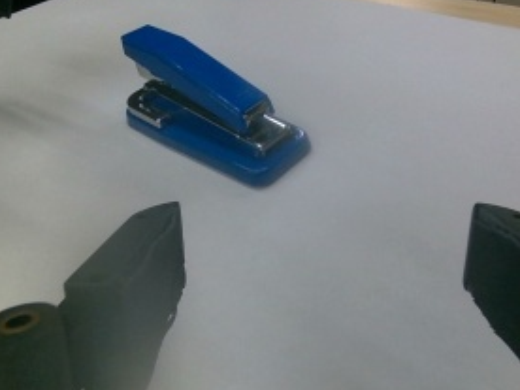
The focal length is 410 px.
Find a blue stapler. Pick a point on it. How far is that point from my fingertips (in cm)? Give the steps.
Where the fingertips would meet: at (320, 225), depth ≈ 11.2 cm
Blue stapler: at (198, 108), depth ≈ 24.8 cm
Ahead = object depth - fingertip depth = 24.8 - 11.2 = 13.6 cm
Right of the fingertips ≈ -6.3 cm
Down from the fingertips ≈ -6.3 cm
Distance = √(ahead² + right² + down²) = √(13.6² + (-6.3)² + (-6.3)²) = 16.3 cm
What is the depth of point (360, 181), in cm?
22.5
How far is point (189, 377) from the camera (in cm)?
15.7
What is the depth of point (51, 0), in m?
0.503
